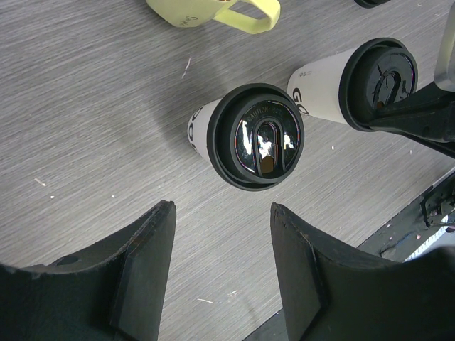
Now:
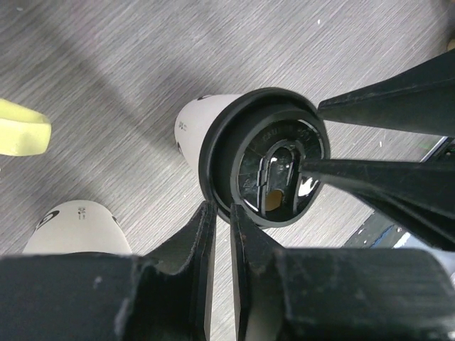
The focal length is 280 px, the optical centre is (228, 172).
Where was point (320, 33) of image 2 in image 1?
hidden
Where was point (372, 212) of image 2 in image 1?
[399, 211]
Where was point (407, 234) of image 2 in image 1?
[424, 245]
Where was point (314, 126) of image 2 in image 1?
moved
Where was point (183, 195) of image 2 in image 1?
hidden
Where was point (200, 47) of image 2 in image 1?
[315, 35]
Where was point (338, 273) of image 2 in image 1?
on the gripper
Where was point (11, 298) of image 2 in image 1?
on the gripper
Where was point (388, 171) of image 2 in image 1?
moved
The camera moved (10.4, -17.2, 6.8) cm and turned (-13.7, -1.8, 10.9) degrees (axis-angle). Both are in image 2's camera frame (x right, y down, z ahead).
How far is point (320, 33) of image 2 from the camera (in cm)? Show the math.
In image 1: hidden, so can't triangulate
Estimated depth ≈ 28.3 cm
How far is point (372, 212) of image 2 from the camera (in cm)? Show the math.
In image 1: (399, 211)
Lens distortion: small
With the camera's turn undone = (399, 211) rotated by (13.7, 1.8, -10.9) degrees = (411, 109)
Disparity in y = 109 − 212 = -103 px
Pixels from centre = 109 − 172 = -63 px
Depth = (focal length × move down − pixels from centre × move ahead) / disparity = (280 × (-17.2) − (-63) × 6.8) / (-103) = (-4816 − (-428.4)) / (-103) = -4387.6 / (-103) = 42.6 cm
